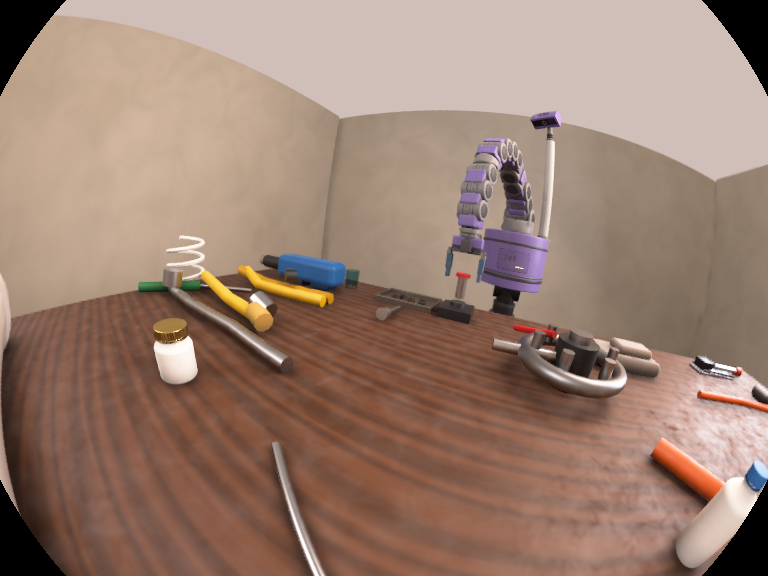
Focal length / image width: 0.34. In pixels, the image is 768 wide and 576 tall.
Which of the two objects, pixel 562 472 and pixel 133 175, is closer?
pixel 562 472

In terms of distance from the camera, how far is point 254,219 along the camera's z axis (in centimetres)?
211.1

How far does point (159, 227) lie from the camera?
1310 millimetres

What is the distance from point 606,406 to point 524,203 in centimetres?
95.1

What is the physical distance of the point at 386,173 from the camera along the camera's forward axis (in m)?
2.656

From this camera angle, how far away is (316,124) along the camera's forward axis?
244.2 cm

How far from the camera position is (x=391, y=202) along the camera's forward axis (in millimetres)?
2688

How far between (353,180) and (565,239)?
237.3 centimetres

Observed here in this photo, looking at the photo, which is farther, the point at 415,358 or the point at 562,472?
the point at 415,358

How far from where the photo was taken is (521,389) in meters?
0.424

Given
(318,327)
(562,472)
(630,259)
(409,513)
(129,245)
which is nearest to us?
(409,513)

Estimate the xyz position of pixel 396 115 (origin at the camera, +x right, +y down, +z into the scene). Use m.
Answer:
(0.142, -1.955, 2.481)

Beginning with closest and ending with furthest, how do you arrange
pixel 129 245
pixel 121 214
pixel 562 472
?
pixel 562 472
pixel 121 214
pixel 129 245

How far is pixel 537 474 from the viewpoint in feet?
0.733

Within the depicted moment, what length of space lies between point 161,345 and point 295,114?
2.698 m

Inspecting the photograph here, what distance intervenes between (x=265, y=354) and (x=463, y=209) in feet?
2.195

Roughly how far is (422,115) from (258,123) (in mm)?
1690

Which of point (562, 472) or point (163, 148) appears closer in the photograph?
point (562, 472)

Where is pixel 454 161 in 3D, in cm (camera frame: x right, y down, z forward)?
(70.9, -127.2, 232.3)

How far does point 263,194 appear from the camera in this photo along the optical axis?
2.126 meters

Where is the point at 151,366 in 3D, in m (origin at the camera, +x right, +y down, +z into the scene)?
(-0.408, 0.138, 0.309)

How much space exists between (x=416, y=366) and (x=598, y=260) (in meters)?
2.430

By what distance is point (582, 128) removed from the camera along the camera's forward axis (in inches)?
65.59
